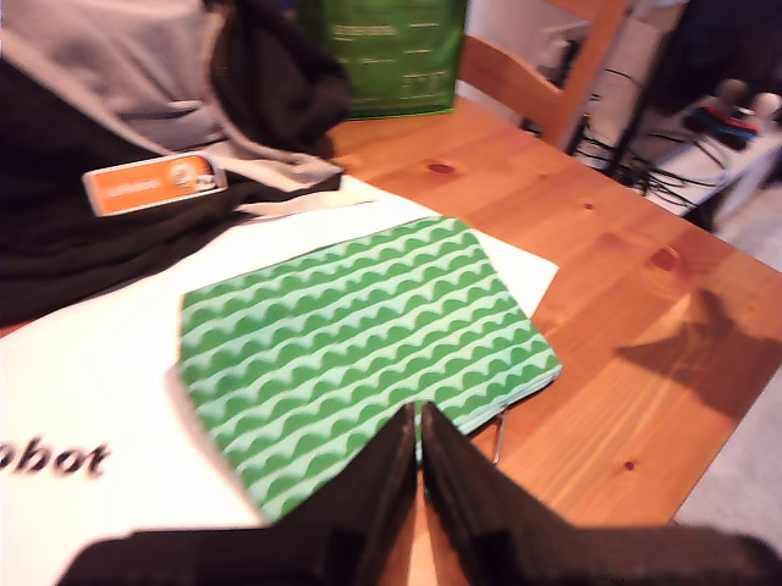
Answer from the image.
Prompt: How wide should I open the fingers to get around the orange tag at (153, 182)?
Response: 38 mm

